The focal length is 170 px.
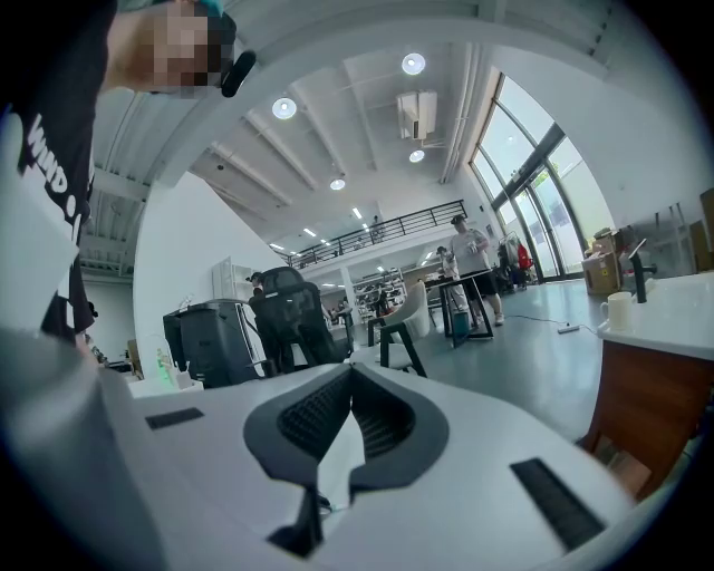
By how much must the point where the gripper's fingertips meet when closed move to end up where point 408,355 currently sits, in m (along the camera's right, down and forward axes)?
(0.269, 0.314, 0.698)

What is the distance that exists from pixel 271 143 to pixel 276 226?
11.112 ft

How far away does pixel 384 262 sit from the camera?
6172 millimetres

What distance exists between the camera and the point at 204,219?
2.27m

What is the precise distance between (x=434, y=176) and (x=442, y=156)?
2.716 ft

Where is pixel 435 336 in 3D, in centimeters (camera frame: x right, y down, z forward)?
(121.3, 82.0, 242.6)

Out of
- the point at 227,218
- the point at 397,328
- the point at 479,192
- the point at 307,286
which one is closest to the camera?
the point at 397,328

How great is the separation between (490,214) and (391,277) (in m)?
3.84

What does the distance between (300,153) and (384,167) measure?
309.6cm

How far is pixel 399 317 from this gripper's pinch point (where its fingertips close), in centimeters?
104.6

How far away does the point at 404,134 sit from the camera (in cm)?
388.3

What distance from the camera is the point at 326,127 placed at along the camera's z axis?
3.97 metres

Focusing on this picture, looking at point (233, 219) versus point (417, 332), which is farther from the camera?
point (233, 219)

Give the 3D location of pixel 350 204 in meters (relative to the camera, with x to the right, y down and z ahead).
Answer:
(-0.259, -3.067, 6.197)

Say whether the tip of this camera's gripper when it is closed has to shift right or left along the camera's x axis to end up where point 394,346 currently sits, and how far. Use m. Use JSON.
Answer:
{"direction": "right", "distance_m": 0.245}

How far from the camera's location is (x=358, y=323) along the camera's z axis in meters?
5.76

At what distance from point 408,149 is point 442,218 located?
8.930 feet

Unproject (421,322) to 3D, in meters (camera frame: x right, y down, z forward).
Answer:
(0.303, 0.188, 0.767)

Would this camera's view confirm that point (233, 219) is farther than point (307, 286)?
Yes

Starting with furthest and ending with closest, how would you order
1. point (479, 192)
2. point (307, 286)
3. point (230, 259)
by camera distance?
1. point (479, 192)
2. point (230, 259)
3. point (307, 286)

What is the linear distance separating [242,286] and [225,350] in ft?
6.08

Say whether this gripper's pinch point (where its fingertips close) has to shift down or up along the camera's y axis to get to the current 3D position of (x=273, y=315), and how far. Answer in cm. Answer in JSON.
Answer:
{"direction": "down", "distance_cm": 14.7}

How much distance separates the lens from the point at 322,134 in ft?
13.34

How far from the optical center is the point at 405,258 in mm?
6102

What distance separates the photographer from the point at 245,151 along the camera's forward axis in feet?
12.96

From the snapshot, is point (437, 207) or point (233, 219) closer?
point (233, 219)

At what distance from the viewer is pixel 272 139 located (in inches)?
150.65
